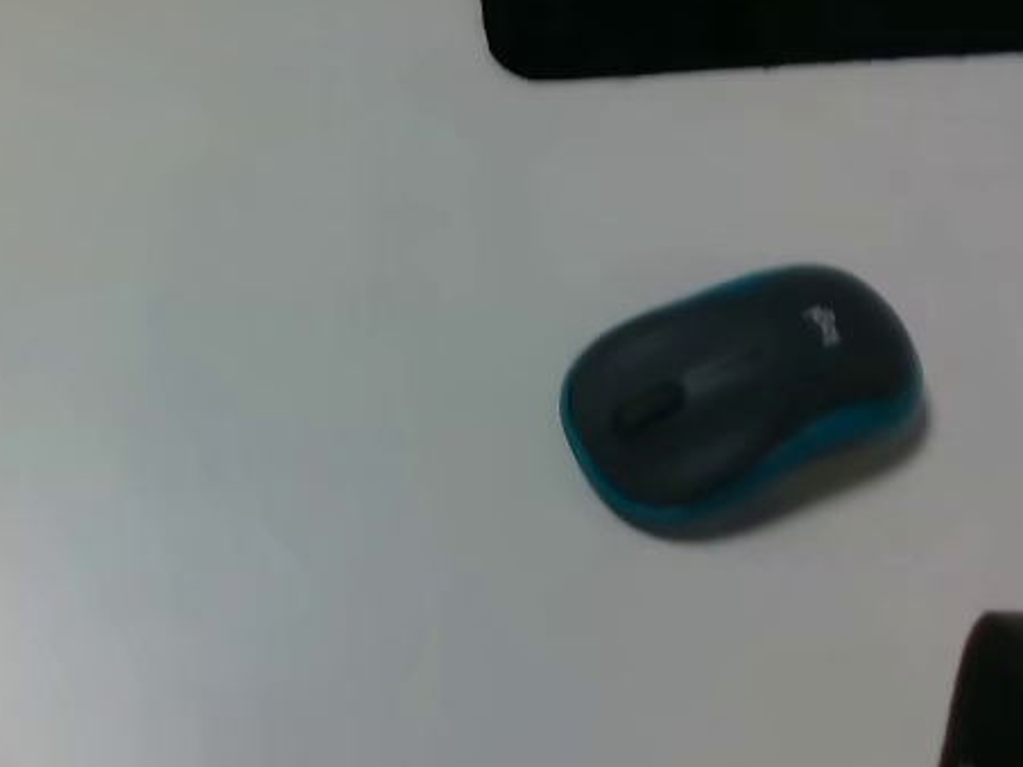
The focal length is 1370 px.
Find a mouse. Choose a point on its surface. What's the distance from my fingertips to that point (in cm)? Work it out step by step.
Where the fingertips would meet: at (360, 734), depth ≈ 12.4 cm
Mouse: at (775, 369), depth ≈ 35.2 cm
Forward = object depth - fingertip depth = 35.2 - 12.4 = 22.8 cm
Right of the fingertips ≈ 11.2 cm
Down from the fingertips ≈ -3.8 cm
Distance = √(forward² + right² + down²) = √(22.8² + 11.2² + (-3.8)²) = 25.7 cm
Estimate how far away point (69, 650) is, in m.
0.364
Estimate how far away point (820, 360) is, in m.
0.352
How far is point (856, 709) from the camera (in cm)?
35.2
